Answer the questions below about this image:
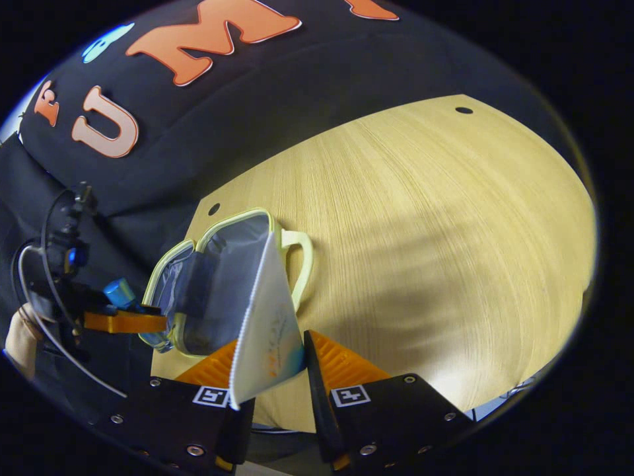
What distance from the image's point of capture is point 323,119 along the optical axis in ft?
1.687

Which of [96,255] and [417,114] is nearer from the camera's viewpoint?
[417,114]

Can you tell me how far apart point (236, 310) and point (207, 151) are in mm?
522

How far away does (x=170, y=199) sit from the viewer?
66.1 cm

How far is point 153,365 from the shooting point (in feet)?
1.129

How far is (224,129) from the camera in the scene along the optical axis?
0.482 metres

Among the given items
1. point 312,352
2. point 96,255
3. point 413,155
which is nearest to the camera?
point 312,352

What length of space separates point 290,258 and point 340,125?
0.473 metres

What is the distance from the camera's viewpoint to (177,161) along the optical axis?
530 mm

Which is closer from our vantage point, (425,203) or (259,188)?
(425,203)

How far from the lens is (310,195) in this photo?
454 mm

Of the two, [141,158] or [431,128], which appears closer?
[431,128]

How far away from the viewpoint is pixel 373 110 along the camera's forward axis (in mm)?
493

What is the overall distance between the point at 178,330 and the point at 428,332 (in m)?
0.397

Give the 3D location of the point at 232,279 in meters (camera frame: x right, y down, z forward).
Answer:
(-0.169, 0.097, 0.395)

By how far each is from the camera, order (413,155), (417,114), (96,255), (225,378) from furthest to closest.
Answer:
(96,255)
(417,114)
(413,155)
(225,378)

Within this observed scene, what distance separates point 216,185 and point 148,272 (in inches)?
23.55

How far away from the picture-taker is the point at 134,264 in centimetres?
68.0

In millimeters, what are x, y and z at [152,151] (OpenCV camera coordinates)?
(-489, -319, 456)

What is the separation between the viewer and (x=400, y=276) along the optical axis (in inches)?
11.08

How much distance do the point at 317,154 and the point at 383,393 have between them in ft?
1.861

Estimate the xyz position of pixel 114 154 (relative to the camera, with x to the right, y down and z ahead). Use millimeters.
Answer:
(-629, -328, 394)

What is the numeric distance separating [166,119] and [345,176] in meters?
0.511
